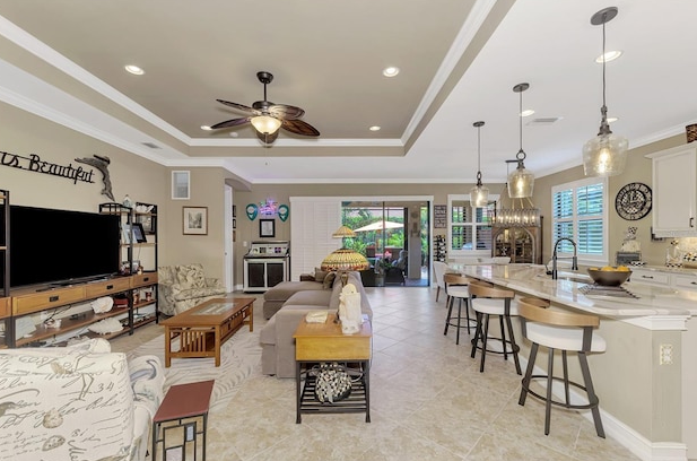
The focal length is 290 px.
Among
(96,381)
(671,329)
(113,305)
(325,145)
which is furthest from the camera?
(325,145)

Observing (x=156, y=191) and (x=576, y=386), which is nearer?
(x=576, y=386)

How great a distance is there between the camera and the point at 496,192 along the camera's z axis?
7.49 metres

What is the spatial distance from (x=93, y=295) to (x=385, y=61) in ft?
13.7

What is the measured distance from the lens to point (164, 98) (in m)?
3.55

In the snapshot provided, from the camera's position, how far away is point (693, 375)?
182 cm

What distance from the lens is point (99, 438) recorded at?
1.08 meters

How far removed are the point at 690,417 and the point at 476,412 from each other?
48.7 inches

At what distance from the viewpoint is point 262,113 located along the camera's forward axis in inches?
107

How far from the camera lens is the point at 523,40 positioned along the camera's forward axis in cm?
205

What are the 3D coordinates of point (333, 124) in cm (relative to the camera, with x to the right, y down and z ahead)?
(-23, -159, 437)

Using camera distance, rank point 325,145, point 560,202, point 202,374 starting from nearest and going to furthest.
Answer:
point 202,374 → point 325,145 → point 560,202

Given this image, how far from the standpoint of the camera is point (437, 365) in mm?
3073

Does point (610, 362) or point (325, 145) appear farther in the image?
point (325, 145)

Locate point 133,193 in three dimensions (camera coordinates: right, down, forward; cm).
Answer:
(-345, -59, 461)

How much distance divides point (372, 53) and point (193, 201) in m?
4.26

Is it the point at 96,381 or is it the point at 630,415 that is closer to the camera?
the point at 96,381

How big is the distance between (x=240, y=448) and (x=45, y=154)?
12.7 feet

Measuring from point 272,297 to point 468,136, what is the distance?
3774 mm

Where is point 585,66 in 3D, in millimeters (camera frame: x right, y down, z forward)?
(1949, -1353, 2432)

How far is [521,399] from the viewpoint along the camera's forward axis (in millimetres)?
2358

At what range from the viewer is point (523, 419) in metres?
2.19

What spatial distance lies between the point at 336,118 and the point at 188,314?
3.19 meters
